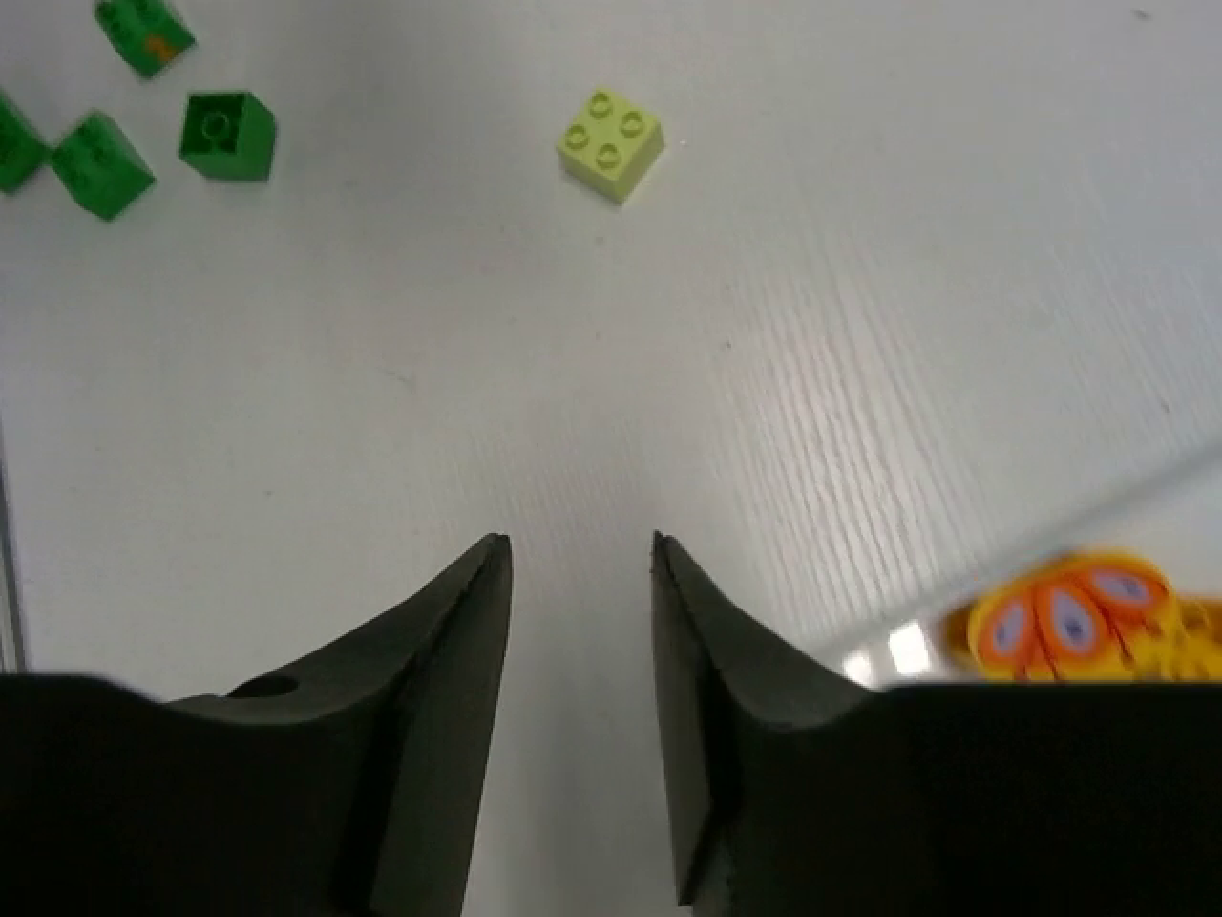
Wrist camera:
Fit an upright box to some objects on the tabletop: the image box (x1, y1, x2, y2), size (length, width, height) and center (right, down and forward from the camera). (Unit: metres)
green toy block: [558, 88, 664, 204]; [0.036, 0.035, 0.022]; [0.001, -0.125, 0.307] m
green toy block: [179, 92, 277, 181]; [0.039, 0.038, 0.023]; [-0.174, -0.146, 0.343] m

